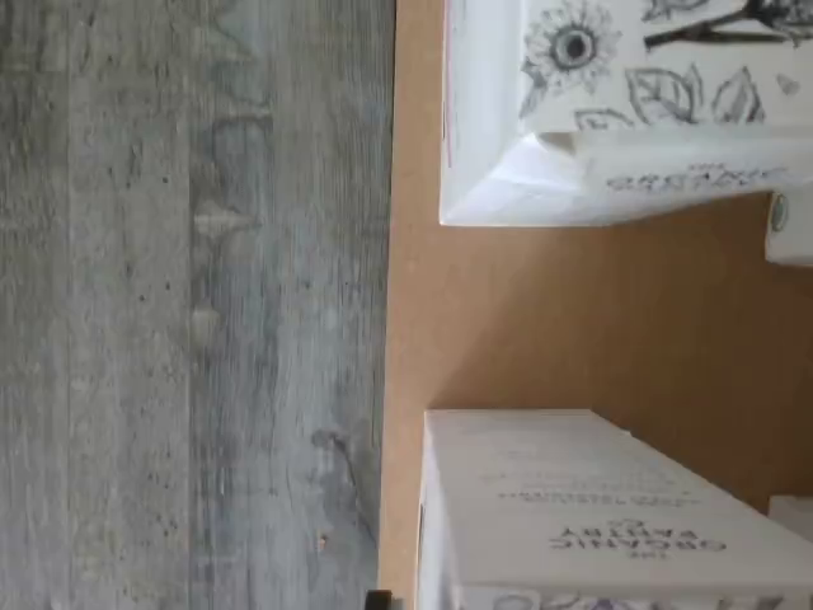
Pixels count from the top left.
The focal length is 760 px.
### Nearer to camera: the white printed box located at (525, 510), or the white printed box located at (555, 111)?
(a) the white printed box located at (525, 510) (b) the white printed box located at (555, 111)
(b)

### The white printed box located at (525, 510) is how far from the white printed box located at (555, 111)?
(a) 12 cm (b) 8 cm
(b)

